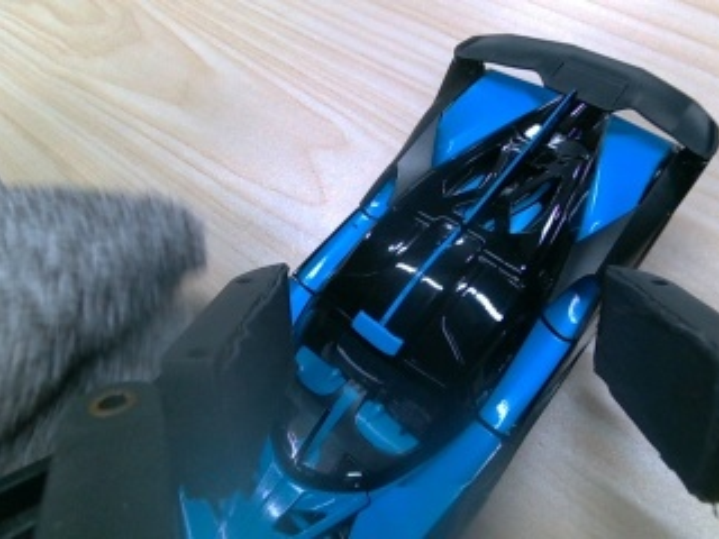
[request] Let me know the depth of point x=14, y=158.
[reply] around 205 mm
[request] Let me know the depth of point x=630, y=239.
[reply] around 100 mm
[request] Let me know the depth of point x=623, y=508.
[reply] around 101 mm
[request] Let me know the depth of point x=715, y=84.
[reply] around 141 mm
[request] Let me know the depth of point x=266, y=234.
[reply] around 157 mm
